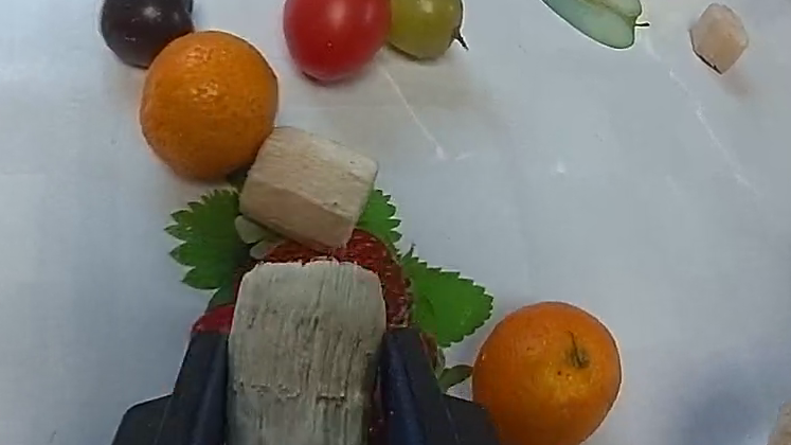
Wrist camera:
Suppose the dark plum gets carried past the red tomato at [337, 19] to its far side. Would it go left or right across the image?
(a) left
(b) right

b

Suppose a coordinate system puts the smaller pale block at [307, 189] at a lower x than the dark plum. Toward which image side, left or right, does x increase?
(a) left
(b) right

a

